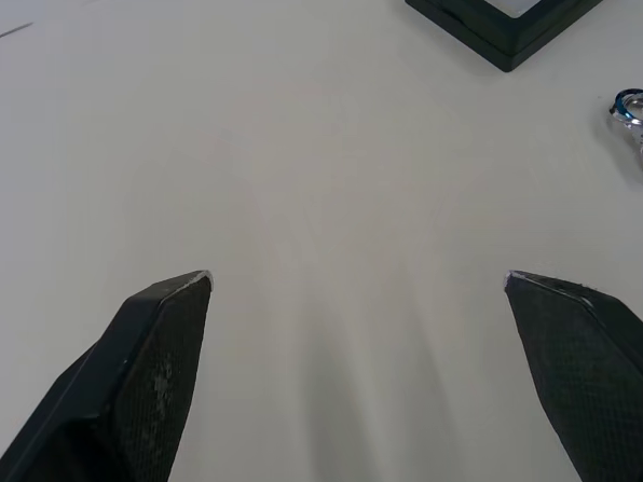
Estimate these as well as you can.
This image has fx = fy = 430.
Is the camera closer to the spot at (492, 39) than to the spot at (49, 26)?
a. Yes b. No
a
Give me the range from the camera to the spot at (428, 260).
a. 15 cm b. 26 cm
a
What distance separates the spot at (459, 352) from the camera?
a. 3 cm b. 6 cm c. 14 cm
c
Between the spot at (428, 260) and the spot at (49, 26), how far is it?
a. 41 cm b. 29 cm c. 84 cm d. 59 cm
b
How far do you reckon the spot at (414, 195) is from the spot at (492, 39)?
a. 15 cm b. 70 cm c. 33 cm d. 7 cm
d
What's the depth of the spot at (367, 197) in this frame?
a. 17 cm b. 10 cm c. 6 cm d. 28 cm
a
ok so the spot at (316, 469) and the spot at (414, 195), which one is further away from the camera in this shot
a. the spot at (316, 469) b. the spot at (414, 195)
b
